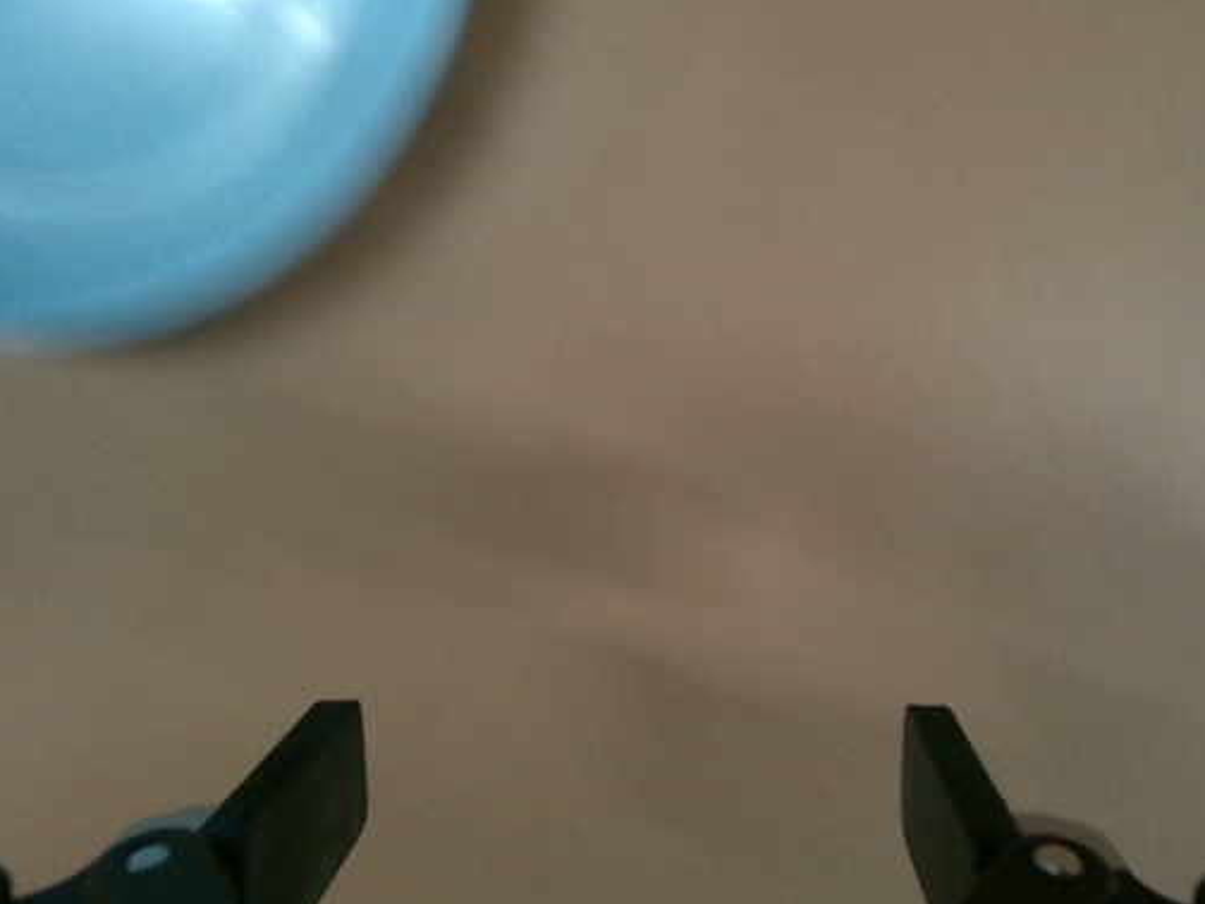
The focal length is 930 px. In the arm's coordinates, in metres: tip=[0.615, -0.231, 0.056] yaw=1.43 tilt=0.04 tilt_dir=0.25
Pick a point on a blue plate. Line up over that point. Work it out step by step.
Blue plate: pixel (192, 25)
Spot straight below the gripper: (645, 630)
Offset right in the picture ≈ -0.095 m
Offset up in the picture ≈ 0.142 m
Picture right, in the arm's axes = (cos(yaw), sin(yaw)) = (cos(1.43), sin(1.43)) = (0.140, 0.990)
Picture up, in the arm's axes = (-sin(yaw), cos(yaw)) = (-0.990, 0.140)
Move = offset right * picture right + offset up * picture up = -0.095 * (0.140, 0.990) + 0.142 * (-0.990, 0.140) = (-0.154, -0.074) m
Goal = tip + move = (0.615, -0.231) + (-0.154, -0.074) = (0.461, -0.305) m
Distance to move = sqrt((-0.154)^2 + (-0.074)^2) = 0.171 m
Lined up already (within 0.02 m)? 0.171 >= 0.02, so no
